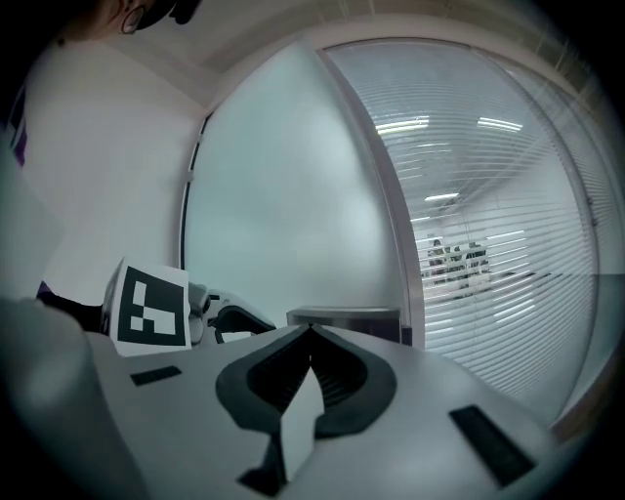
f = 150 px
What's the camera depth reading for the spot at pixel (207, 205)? About 58.8 centimeters
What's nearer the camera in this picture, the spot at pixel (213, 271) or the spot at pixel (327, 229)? The spot at pixel (327, 229)
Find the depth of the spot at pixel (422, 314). About 26.4 centimeters
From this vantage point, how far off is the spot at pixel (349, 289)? About 35.1 centimeters
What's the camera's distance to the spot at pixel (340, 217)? About 37.4 centimeters
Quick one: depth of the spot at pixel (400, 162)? About 31.7 centimeters
